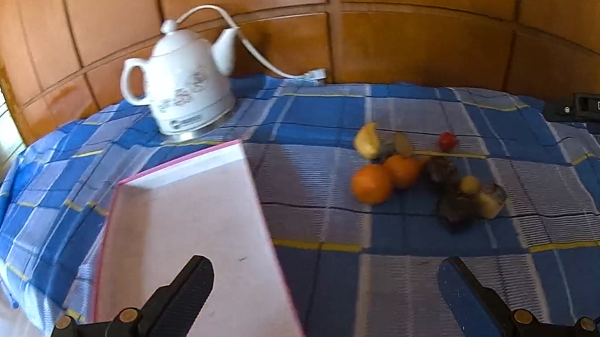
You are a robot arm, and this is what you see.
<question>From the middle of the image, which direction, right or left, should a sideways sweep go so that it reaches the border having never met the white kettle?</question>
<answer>right</answer>
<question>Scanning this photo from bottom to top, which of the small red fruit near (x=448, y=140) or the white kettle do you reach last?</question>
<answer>the white kettle</answer>
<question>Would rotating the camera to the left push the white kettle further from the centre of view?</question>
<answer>no</answer>
